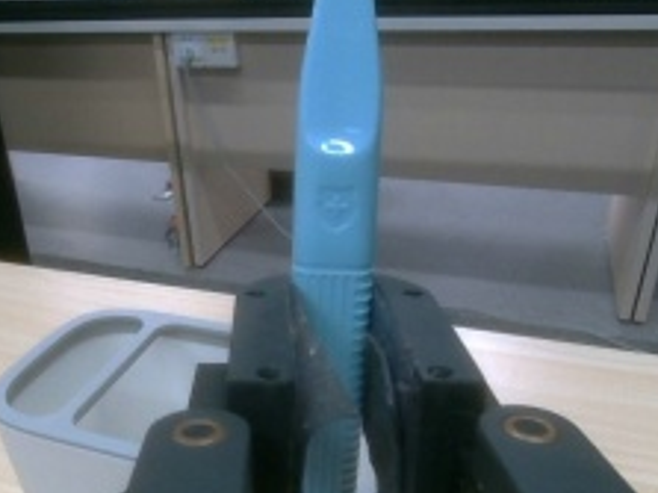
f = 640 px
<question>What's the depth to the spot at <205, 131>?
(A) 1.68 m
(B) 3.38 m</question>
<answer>A</answer>
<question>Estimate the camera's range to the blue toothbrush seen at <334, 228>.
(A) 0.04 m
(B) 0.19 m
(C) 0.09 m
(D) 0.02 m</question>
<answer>C</answer>
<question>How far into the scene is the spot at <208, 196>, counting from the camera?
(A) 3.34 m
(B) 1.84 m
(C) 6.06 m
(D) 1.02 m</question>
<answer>B</answer>
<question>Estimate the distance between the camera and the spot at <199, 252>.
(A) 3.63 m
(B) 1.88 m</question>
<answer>B</answer>
